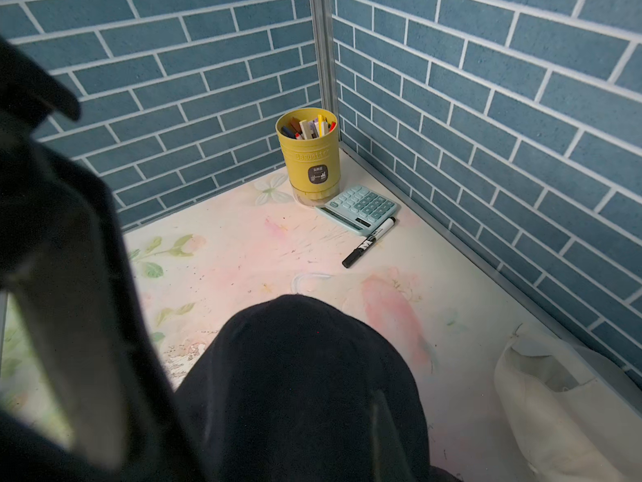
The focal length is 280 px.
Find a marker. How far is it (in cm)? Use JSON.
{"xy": [389, 221], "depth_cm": 57.1}
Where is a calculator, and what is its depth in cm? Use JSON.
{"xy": [360, 208], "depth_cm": 58.4}
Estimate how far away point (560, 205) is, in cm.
38.0
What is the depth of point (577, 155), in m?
0.337
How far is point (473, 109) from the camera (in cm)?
42.0
